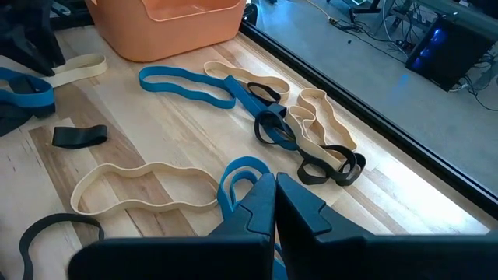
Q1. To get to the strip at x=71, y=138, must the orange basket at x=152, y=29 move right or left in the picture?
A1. left

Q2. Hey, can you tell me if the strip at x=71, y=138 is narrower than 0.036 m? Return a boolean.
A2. True

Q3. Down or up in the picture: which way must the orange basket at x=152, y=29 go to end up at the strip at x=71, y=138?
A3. down

